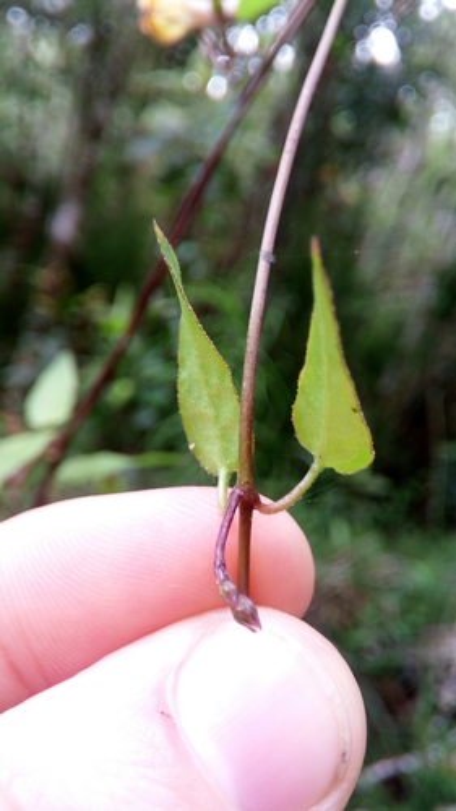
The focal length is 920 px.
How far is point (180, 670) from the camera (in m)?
0.107
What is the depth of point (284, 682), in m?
0.101
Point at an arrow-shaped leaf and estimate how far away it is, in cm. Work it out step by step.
Pixel: (203, 386)
Endpoints: (154, 224), (223, 471)
Size in pixels = sqrt((223 - 154)^2 + (471 - 224)^2) = 256 px
Actual size: about 2.3 cm
Distance = focal length * actual size / size in pixels = 920 * 2.3 / 256 = 8.3 cm
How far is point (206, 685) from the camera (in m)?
0.104
